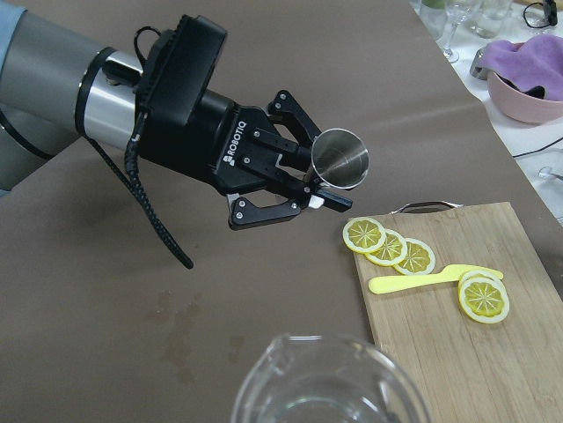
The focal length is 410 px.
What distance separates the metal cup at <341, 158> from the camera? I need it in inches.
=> About 14.8 in
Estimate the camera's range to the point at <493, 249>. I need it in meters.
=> About 0.543 m
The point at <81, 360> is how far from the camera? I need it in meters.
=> About 0.484 m
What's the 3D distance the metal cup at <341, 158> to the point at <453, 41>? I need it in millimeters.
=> About 851 mm
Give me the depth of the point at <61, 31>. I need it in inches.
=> About 11.8 in
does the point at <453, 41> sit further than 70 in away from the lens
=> No
